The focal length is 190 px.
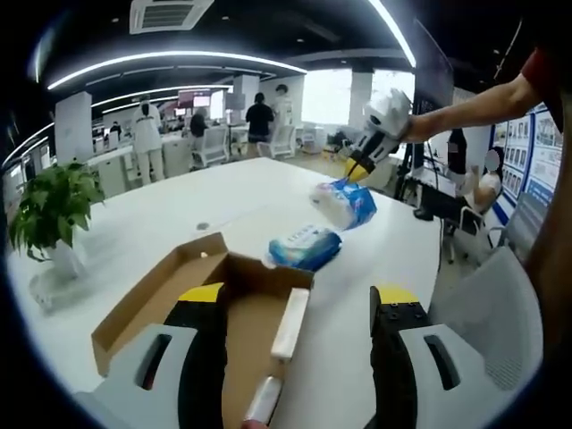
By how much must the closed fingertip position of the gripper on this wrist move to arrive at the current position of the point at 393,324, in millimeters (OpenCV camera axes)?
(48, 3, -59)

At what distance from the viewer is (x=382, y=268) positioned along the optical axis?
404 mm

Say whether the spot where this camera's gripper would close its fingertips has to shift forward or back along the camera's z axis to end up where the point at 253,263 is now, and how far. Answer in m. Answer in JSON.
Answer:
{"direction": "forward", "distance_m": 0.174}

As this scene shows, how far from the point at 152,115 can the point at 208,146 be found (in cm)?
104.0

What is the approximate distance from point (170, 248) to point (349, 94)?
560.3cm

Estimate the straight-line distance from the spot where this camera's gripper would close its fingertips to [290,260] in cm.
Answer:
25.0

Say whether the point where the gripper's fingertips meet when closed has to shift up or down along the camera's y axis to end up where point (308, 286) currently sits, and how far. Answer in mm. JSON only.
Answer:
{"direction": "down", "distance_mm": 79}

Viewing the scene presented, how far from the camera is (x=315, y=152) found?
4773mm

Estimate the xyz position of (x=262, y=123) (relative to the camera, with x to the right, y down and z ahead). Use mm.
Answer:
(-536, -1403, 2968)

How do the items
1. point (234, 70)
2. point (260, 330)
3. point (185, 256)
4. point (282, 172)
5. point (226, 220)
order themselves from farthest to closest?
point (234, 70) → point (282, 172) → point (226, 220) → point (185, 256) → point (260, 330)

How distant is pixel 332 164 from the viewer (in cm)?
413.7

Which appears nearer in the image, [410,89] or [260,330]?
[260,330]

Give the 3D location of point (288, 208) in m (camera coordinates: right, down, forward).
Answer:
(-0.020, 0.007, 0.647)

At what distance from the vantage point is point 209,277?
25.8 centimetres

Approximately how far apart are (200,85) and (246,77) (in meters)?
1.65

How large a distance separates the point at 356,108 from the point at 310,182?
15.810 feet

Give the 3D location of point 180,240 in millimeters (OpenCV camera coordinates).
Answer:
(-308, 93, 446)

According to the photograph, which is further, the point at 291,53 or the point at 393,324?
the point at 291,53

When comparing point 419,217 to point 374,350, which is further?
point 419,217

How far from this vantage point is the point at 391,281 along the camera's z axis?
365 mm

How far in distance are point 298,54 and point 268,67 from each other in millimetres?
1298

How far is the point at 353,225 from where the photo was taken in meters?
0.33

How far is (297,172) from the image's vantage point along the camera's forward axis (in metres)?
1.03

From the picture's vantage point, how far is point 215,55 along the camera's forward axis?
3.23 meters

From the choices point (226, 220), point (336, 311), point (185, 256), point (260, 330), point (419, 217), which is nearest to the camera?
point (260, 330)

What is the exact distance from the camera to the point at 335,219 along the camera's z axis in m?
0.33

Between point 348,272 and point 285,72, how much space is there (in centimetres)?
685.1
